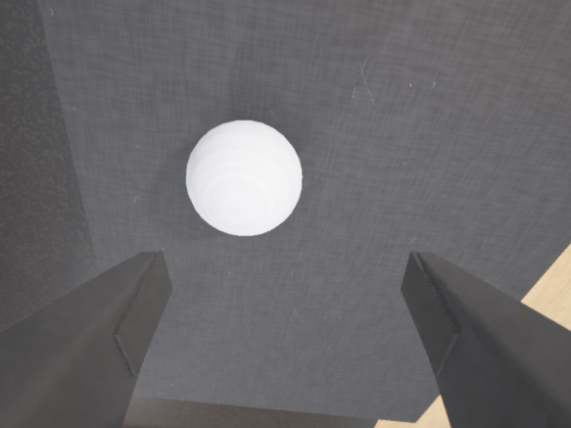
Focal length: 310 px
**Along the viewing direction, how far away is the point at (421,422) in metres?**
1.745

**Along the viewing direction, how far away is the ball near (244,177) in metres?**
0.150

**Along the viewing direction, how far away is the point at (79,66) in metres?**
0.182

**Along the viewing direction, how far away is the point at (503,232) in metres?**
0.242

